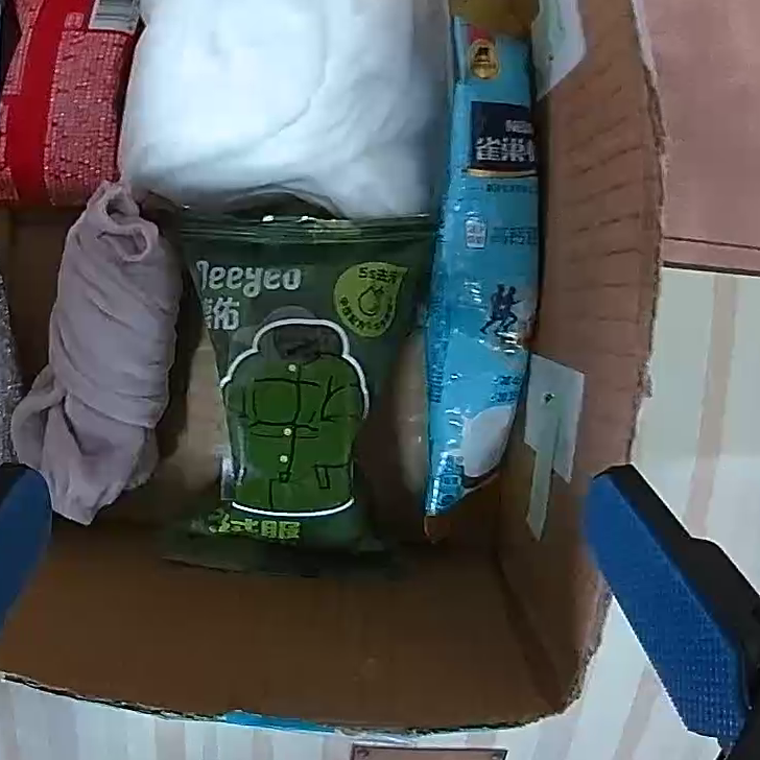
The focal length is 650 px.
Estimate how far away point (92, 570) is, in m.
0.194
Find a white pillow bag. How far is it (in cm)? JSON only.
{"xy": [289, 57], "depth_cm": 17.3}
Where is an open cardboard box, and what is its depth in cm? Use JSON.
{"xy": [602, 160], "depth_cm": 14.6}
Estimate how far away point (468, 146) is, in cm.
18.0
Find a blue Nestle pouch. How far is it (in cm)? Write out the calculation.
Location: (487, 264)
Edge pixels: (432, 266), (539, 276)
Apparent span = √((539 - 432)² + (276 - 266)²) = 107 px
Real span ≈ 3.3 cm
Distance = focal length · real span / apparent span = 650 · 3.3 / 107 = 20.0 cm
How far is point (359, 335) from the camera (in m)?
0.182
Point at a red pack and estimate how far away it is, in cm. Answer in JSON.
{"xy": [60, 77], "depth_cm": 20.6}
